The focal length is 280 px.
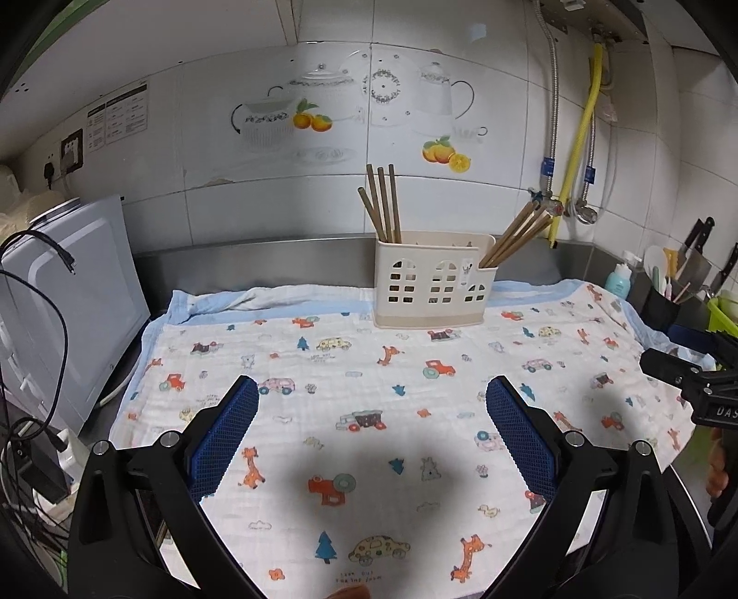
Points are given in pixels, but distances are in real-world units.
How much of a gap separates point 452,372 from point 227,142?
507mm

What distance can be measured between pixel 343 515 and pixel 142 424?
265 millimetres

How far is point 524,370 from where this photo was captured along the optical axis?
367 mm

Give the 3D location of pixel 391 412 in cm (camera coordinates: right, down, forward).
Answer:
(2.2, 13.2, 31.0)

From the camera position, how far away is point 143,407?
0.855 feet

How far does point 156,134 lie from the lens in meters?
0.333

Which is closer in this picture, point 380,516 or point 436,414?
point 380,516

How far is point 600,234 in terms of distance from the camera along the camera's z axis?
595 mm

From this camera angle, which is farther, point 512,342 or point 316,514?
point 512,342

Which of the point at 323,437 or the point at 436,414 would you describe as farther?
the point at 436,414

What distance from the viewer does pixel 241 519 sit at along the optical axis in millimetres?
179

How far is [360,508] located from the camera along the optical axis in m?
0.206

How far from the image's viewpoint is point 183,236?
0.443 meters

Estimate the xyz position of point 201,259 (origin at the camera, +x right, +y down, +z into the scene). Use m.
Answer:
(-0.310, -0.070, 0.447)

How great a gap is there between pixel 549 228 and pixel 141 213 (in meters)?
0.895

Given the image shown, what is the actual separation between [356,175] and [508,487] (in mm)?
500

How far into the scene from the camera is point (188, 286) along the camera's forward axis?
1.521 ft

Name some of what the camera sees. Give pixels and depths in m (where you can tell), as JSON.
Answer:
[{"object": "white appliance", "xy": [65, 299]}, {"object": "cream plastic utensil holder", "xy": [434, 280], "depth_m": 0.413}, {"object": "cartoon-print cloth", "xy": [369, 392], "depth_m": 0.336}]
